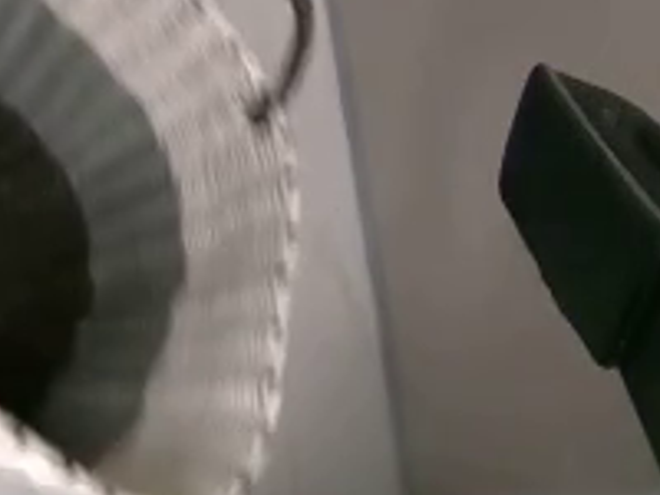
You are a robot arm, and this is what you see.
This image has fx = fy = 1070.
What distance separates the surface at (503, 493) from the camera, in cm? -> 125.3 centimeters
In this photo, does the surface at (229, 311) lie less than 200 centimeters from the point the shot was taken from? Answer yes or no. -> Yes
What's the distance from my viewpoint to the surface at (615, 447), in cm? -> 117.7 centimeters
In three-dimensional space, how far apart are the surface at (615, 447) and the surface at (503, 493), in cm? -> 13.8 centimeters
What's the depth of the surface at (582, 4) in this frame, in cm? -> 120.7 centimeters
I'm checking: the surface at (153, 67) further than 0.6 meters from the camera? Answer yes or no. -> Yes
